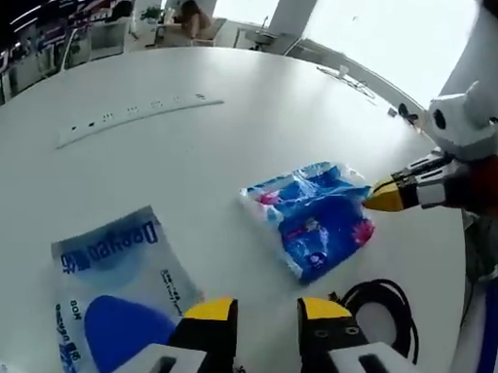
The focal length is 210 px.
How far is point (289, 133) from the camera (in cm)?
31.5
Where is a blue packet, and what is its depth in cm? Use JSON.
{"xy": [311, 206], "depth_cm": 18.3}
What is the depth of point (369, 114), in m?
0.642
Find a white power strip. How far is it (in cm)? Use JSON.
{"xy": [104, 121], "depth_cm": 21.0}
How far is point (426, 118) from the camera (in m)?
1.040
